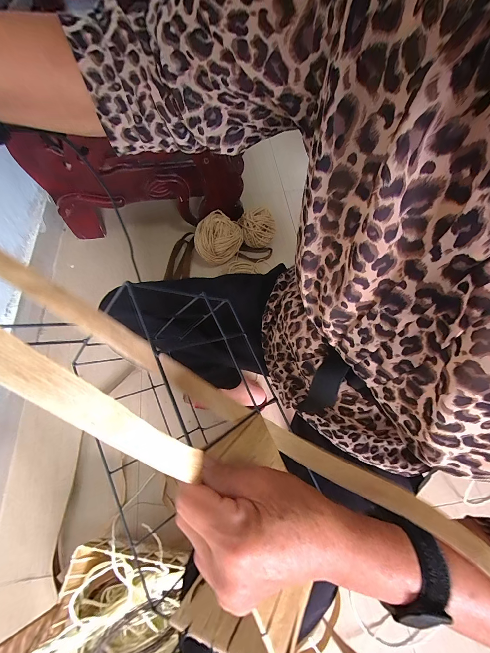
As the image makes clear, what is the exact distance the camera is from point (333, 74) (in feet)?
0.503

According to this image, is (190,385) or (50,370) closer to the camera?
(50,370)

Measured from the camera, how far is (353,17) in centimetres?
13.7

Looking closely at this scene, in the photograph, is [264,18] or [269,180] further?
[269,180]

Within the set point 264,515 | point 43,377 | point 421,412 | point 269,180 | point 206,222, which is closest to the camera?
point 43,377

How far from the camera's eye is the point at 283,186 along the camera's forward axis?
1113mm

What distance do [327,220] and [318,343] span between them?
14.6 centimetres

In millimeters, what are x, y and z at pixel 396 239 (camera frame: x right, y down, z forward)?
(91, -52, 156)

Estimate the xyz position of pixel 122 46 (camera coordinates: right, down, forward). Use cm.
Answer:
(-10.1, -23.0, 21.4)

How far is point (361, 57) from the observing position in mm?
140

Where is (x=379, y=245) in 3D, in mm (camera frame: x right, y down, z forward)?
(81, -49, 158)

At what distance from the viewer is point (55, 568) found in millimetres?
620

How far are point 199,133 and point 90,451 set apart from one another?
85.6 cm

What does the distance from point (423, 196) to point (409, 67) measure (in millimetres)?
62

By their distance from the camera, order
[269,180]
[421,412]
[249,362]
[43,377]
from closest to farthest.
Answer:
[43,377], [421,412], [249,362], [269,180]

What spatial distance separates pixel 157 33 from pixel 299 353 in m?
0.321

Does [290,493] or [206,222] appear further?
[206,222]

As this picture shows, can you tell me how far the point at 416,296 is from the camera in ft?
0.533

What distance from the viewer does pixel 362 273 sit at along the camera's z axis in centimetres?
17.5

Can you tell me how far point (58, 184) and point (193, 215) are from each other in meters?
0.444

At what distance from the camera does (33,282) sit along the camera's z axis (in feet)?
0.730

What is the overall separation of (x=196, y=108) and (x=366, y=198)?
183 mm

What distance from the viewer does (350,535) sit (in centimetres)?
17.1
